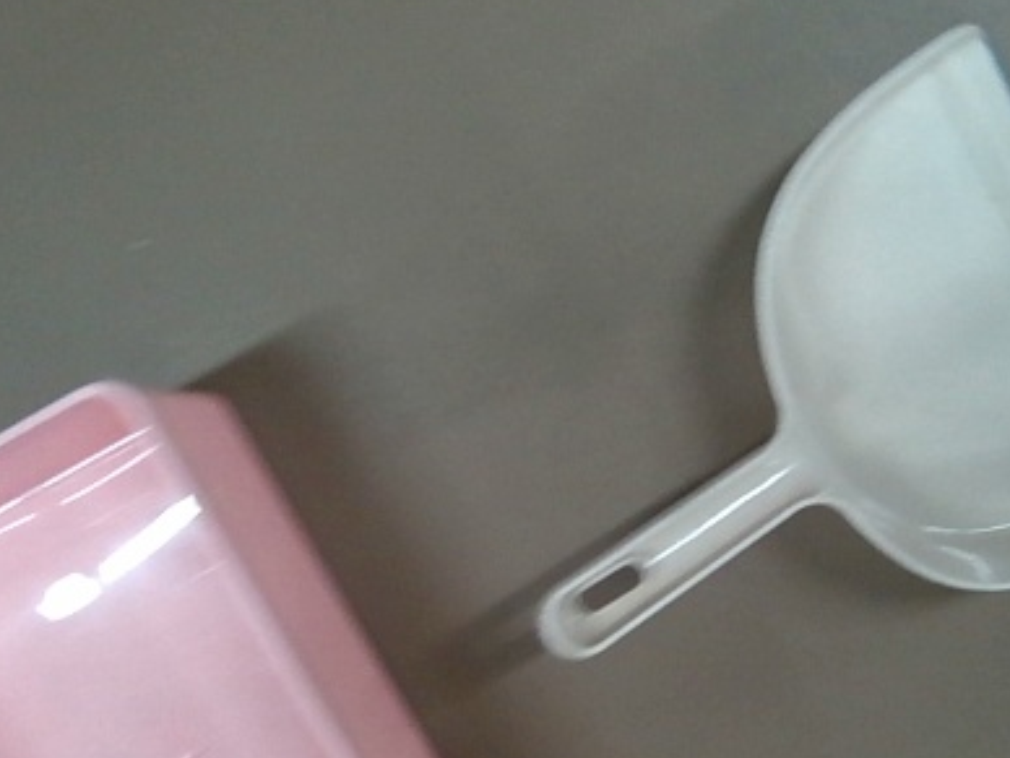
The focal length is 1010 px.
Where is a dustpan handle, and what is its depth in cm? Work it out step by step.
Position in the image: (652, 566)
Edge pixels: (544, 643), (797, 464)
Size in pixels = √((797 − 544)² + (643 − 464)²) = 310 px
Physical size ≈ 12.9 cm
Distance from the camera = focal length × physical size / size in pixels = 1010 × 12.9 / 310 = 42.0 cm
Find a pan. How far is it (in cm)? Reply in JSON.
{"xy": [969, 402], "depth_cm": 46.6}
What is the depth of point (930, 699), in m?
0.495
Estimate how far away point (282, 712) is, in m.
0.487
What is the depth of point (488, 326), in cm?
45.7
